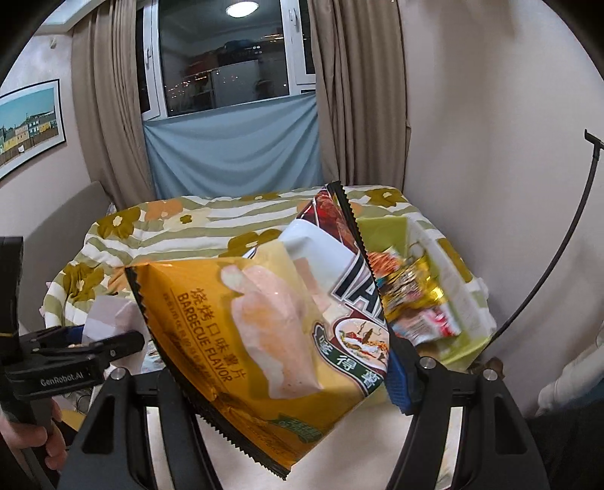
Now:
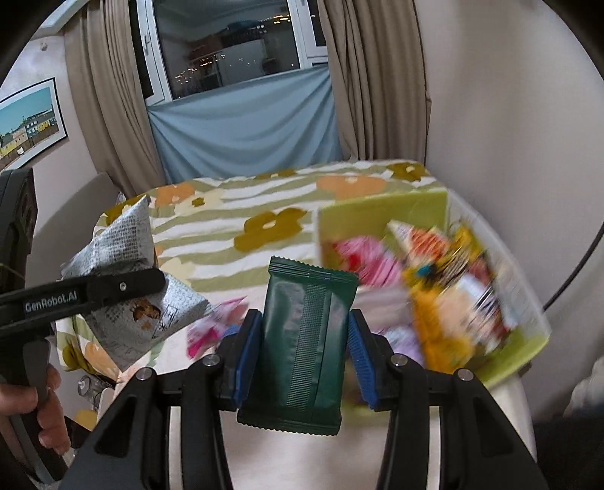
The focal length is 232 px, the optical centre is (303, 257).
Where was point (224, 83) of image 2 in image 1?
[217, 102]
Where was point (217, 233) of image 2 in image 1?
[203, 250]
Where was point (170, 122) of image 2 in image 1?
[164, 138]
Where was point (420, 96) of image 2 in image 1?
[400, 124]
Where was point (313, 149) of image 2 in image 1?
[296, 173]
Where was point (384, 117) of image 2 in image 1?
[366, 144]
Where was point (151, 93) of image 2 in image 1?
[148, 108]
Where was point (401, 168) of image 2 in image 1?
[378, 194]
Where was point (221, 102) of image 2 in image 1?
[213, 123]
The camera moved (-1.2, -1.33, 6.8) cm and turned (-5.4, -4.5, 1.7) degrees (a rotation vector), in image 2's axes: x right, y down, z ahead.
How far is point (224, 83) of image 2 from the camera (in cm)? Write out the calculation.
Same point in image 1: (217, 102)
Lens distortion: too large to triangulate
Depth ≈ 107.5 cm
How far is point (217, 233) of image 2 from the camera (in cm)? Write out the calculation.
Same point in image 1: (203, 250)
Lens distortion: too large to triangulate
Depth ≈ 88.6 cm
